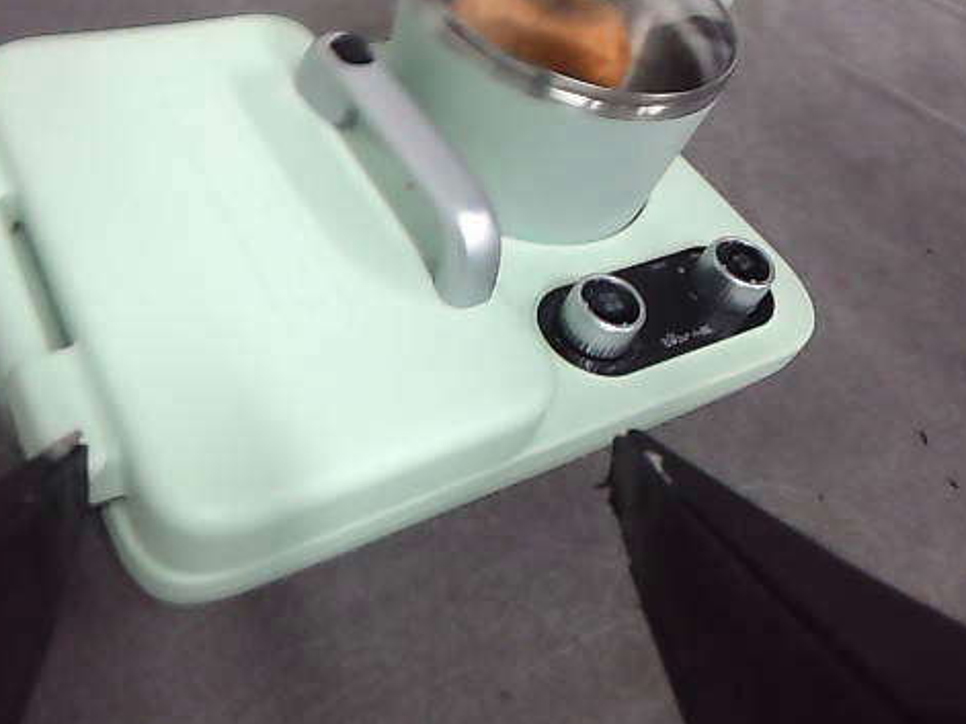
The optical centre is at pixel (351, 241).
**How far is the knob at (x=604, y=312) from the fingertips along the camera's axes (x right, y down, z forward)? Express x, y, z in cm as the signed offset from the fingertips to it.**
(10.6, 0.1, 27.5)

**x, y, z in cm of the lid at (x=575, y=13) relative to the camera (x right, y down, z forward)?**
(10.2, -10.4, 42.6)

